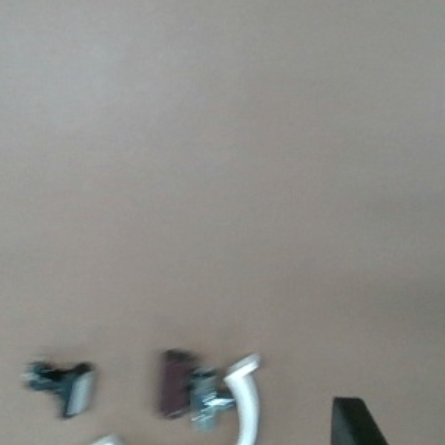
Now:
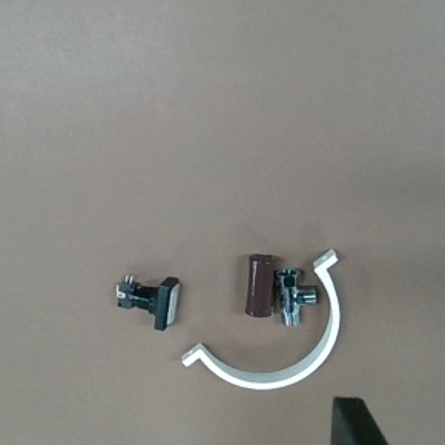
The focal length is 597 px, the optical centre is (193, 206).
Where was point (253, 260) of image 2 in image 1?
[170, 356]
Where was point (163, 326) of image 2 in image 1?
[73, 412]
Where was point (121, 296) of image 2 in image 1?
[33, 378]
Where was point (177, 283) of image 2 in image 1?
[91, 369]
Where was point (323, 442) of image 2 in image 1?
out of view
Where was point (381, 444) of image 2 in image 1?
on the gripper
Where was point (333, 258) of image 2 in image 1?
[255, 363]
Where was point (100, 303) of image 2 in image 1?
[9, 383]
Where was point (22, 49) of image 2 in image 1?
out of view
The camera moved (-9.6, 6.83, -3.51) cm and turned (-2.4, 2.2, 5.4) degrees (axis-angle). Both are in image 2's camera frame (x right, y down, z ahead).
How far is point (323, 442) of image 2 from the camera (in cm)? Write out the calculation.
Match in image 1: out of view, so can't triangulate
Depth by eye ≈ 66.1 cm
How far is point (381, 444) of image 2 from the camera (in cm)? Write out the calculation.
Match in image 1: it moves with the camera, so can't triangulate
Depth by eye ≈ 12.6 cm
